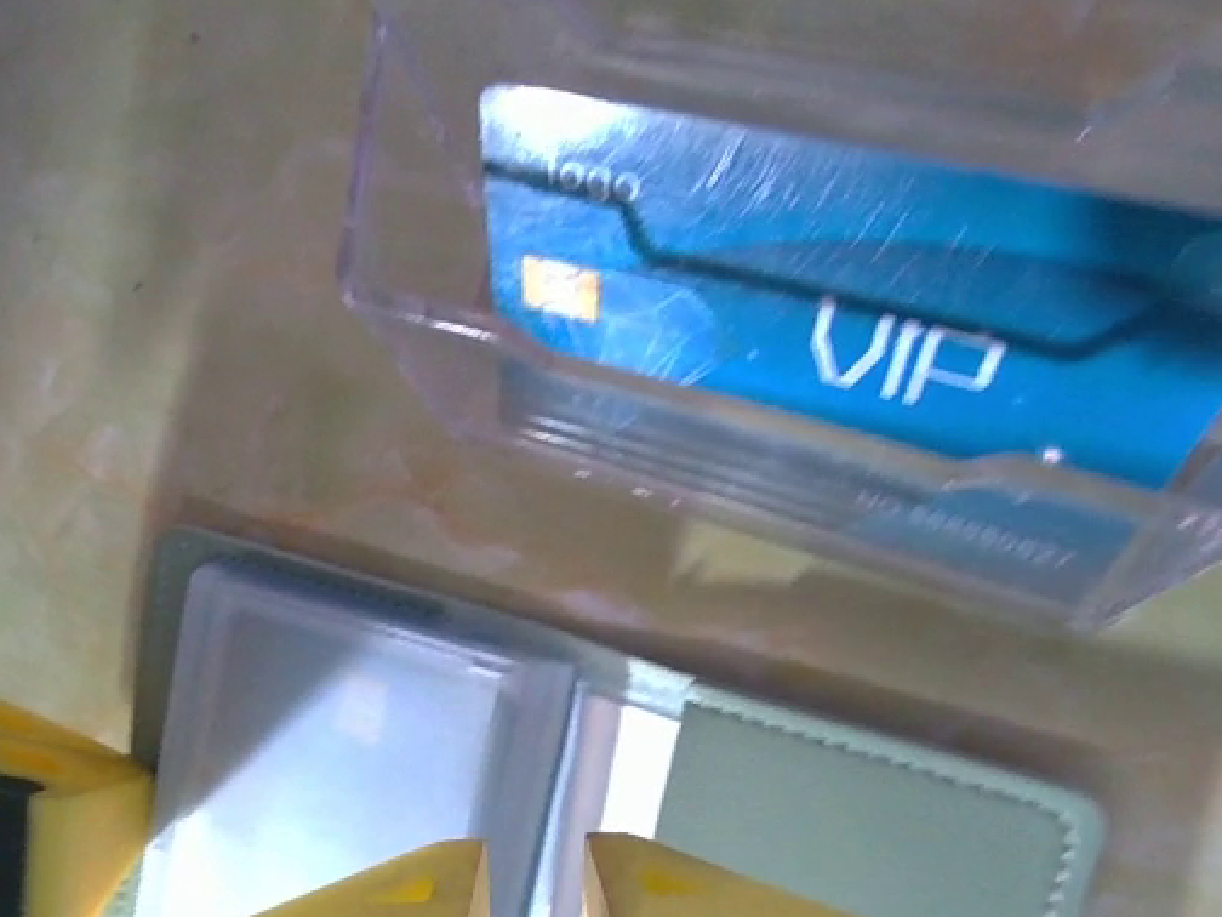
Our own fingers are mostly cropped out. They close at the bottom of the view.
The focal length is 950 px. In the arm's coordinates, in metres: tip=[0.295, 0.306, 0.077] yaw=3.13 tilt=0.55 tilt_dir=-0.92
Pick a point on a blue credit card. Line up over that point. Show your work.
Blue credit card: at (951, 311)
Going straight down, the gripper lands at: (663, 745)
Error right in the picture ≈ 0.040 m
Error up in the picture ≈ 0.057 m
Picture right, in the arm's axes = (cos(yaw), sin(yaw)) = (cos(3.13), sin(3.13)) = (-1.000, 0.012)
Picture up, in the arm's axes = (-sin(yaw), cos(yaw)) = (-0.012, -1.000)
Move = error right × picture right + error up × picture up = 0.040 × (-1.000, 0.012) + 0.057 × (-0.012, -1.000) = (-0.041, -0.057) m
Goal = tip + move = (0.295, 0.306) + (-0.041, -0.057) = (0.254, 0.249) m
Distance to move = √((-0.041)² + (-0.057)²) = 0.070 m
Lined up to begin with (within 0.02 m)? 0.070 ≥ 0.02, so no
